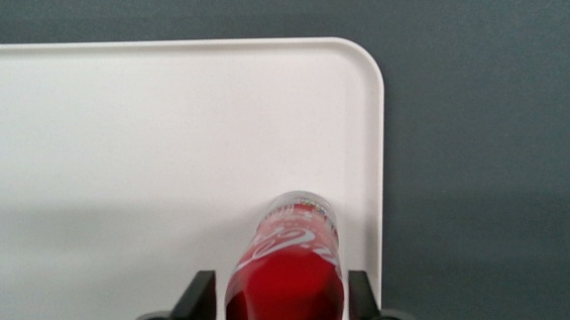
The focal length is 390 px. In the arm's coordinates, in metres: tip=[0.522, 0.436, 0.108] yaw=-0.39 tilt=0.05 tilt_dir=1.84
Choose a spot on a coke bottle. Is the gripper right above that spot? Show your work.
Coke bottle: pixel (281, 291)
Where the gripper would land: (277, 289)
Gap right in the picture ~ 0.002 m
Gap up in the picture ~ 0.002 m
Picture right, in the arm's axes = (cos(yaw), sin(yaw)) = (cos(-0.39), sin(-0.39)) = (0.925, -0.380)
Picture up, in the arm's axes = (-sin(yaw), cos(yaw)) = (0.380, 0.925)
Move = gap right * picture right + gap up * picture up = 0.002 * (0.925, -0.380) + 0.002 * (0.380, 0.925) = (0.003, 0.001) m
New position = tip + move = (0.522, 0.436) + (0.003, 0.001) = (0.525, 0.437) m
Distance to move = sqrt(0.003**2 + 0.001**2) = 0.003 m
Lined up (within 0.02 m)? 0.003 < 0.02, so yes
